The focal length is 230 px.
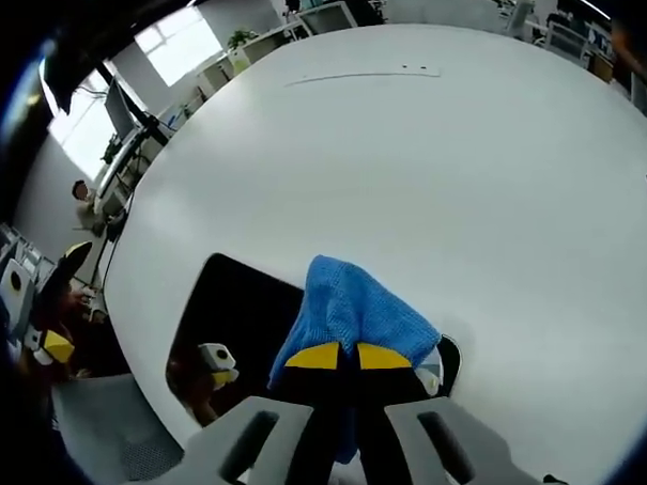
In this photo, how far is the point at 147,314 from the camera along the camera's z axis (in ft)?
0.72

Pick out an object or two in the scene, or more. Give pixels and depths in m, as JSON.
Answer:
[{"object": "large white table", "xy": [409, 155], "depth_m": 0.185}, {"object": "bunched blue microfibre cleaning cloth", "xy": [350, 304], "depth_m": 0.112}]

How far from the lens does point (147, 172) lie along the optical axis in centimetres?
53.2

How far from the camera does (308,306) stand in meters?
0.12

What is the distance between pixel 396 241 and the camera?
0.15m

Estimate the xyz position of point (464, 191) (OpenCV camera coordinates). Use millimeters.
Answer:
(112, -41, 151)

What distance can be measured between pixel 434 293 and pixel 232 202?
8.72 inches

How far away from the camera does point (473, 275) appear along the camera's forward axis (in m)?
0.12

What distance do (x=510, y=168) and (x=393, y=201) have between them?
0.12m

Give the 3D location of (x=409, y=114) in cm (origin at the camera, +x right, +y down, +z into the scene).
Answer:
(9.6, -14.7, 21.4)

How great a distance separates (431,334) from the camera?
0.304ft

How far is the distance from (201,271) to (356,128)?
0.23m

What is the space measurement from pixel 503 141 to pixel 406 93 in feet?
0.48

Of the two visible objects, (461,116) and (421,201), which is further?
(461,116)

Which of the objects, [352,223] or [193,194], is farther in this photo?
[193,194]

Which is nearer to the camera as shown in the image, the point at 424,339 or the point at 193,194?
the point at 424,339

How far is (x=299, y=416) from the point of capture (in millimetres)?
53

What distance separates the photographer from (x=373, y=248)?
15.7cm
